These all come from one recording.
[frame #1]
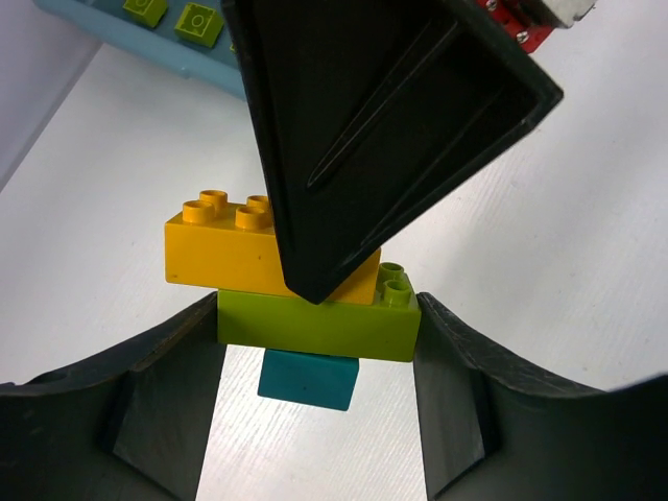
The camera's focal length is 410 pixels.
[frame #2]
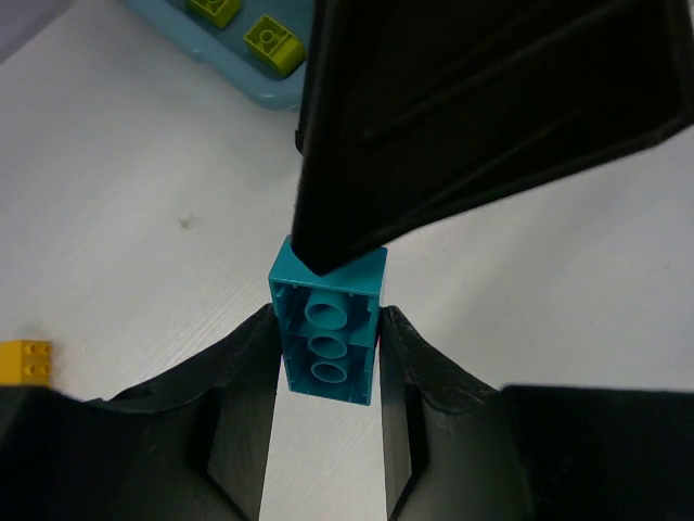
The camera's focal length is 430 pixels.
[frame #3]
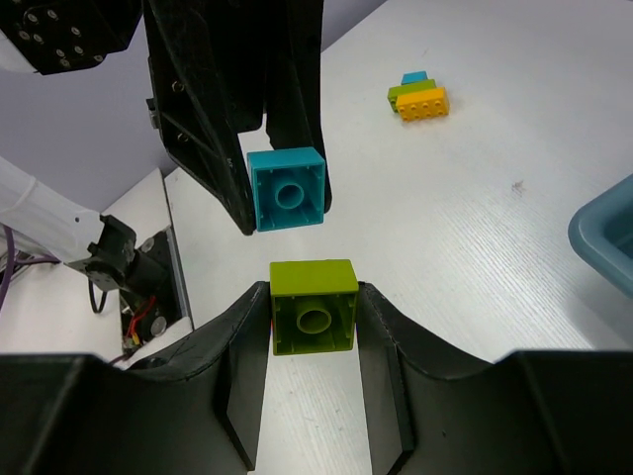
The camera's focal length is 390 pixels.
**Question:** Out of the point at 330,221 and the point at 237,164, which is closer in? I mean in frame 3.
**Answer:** The point at 237,164

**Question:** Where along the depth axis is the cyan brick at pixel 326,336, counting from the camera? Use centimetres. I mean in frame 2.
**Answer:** Around 13.3 cm

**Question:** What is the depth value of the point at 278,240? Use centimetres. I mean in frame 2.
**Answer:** Around 37.2 cm

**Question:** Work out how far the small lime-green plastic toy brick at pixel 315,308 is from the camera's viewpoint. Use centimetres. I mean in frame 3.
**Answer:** Around 13.8 cm

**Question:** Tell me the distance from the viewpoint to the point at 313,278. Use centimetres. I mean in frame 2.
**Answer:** Around 11.8 cm

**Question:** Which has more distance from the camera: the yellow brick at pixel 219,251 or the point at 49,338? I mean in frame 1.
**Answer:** The point at 49,338

